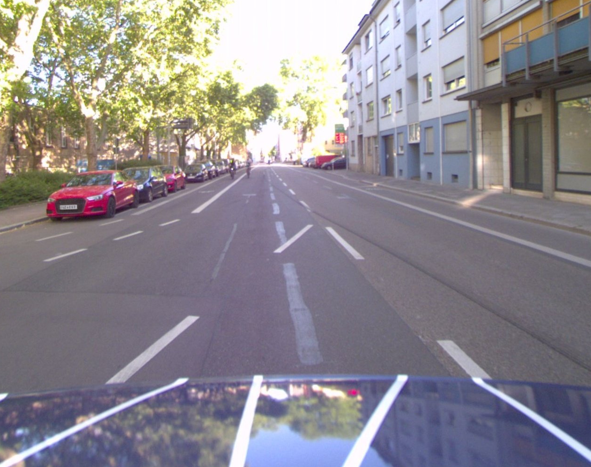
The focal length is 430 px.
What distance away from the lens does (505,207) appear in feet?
43.6

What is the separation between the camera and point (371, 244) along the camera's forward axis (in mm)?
8490

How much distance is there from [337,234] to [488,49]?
11.8 metres

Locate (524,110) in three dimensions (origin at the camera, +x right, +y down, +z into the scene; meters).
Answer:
(7.66, -4.23, 14.57)

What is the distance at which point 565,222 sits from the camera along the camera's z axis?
10608 millimetres

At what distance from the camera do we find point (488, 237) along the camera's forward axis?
30.7 ft

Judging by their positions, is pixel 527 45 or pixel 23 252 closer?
pixel 23 252

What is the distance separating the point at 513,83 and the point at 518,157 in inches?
137

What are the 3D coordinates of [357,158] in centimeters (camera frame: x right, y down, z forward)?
(579, -726, 4069)

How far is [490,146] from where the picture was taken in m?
17.2

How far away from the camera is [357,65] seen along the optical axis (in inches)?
1515

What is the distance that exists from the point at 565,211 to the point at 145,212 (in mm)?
12440

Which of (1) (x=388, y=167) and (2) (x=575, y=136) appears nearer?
(2) (x=575, y=136)

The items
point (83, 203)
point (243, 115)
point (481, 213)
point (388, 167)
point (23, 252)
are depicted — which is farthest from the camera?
point (243, 115)

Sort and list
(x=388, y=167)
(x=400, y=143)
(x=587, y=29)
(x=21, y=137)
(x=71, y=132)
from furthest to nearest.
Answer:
(x=71, y=132), (x=21, y=137), (x=388, y=167), (x=400, y=143), (x=587, y=29)

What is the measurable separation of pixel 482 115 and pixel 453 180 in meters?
4.02

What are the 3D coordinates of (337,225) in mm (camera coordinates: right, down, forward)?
(1017, -261, 10862)

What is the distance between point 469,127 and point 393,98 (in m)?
11.2

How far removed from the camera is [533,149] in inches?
567

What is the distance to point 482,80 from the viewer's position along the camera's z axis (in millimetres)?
16815

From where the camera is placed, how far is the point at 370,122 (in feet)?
114

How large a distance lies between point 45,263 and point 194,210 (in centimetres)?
723
